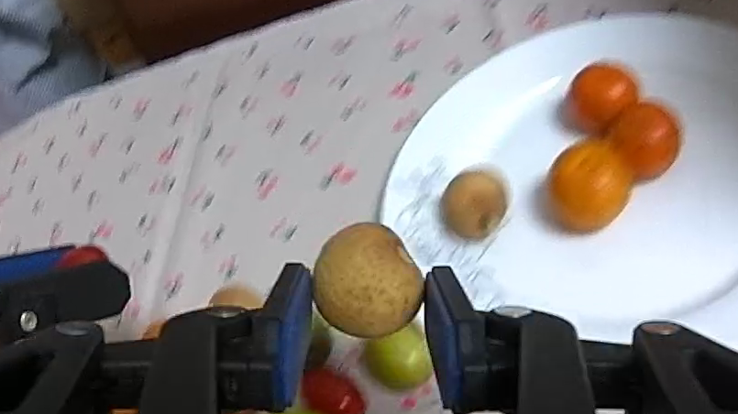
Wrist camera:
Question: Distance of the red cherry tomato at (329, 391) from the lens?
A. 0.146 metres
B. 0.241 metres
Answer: B. 0.241 metres

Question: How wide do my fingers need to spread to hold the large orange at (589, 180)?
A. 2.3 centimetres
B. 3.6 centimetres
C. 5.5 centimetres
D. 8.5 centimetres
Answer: B. 3.6 centimetres

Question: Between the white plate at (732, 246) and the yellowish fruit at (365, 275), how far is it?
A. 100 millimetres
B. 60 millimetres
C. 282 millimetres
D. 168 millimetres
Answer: D. 168 millimetres

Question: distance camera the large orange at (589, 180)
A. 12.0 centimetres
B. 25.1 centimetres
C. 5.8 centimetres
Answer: B. 25.1 centimetres

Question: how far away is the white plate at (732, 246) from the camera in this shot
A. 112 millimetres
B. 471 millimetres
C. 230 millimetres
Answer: C. 230 millimetres

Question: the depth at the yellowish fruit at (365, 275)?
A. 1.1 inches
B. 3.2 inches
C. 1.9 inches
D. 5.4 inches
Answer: D. 5.4 inches

